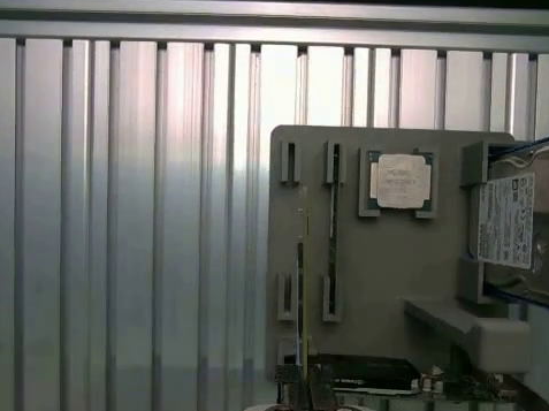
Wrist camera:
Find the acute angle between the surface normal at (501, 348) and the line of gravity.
~2°
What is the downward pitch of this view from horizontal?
~87°
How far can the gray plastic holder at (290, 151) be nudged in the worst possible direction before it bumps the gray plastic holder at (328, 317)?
~8 cm
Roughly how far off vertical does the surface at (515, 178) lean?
~1°
